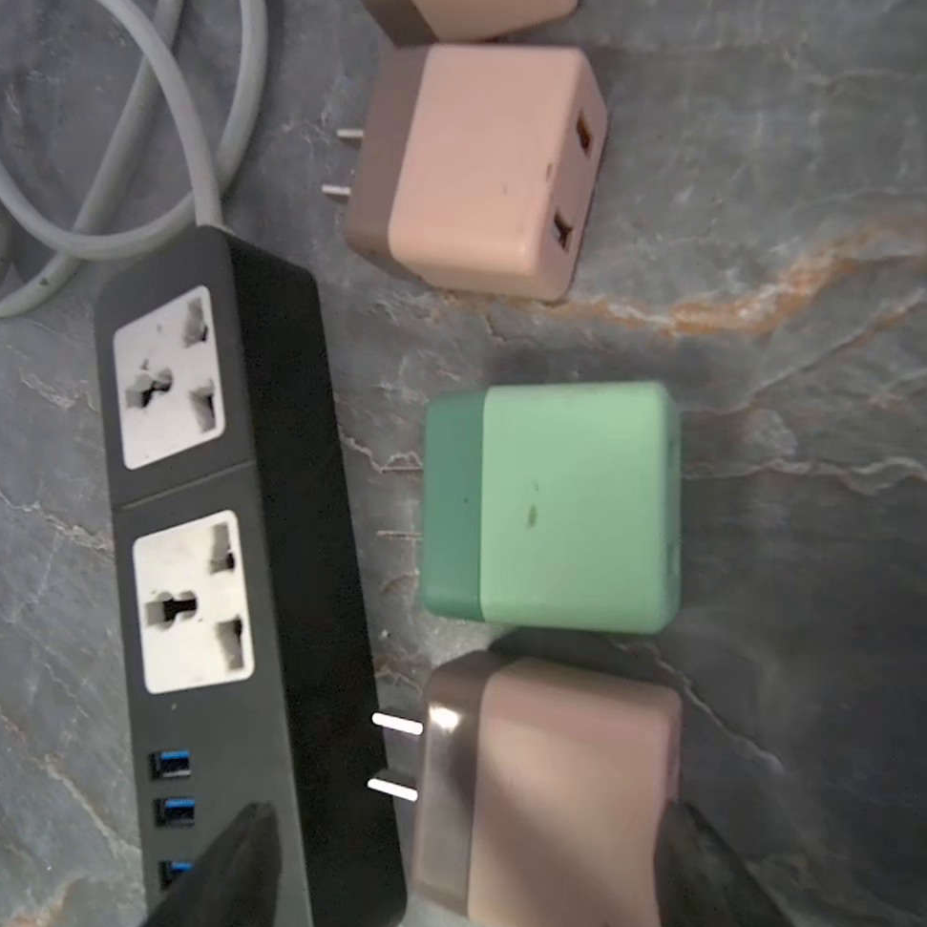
With the camera's rightward direction counted as positive, is the sideways correction the gripper needs to line up with the strip at pixel x=212, y=476 positive or negative? -> Negative
For an observer opposite the camera and looking at it, does the plug at pixel x=551, y=815 appear to the right of the strip at pixel x=212, y=476? -> No
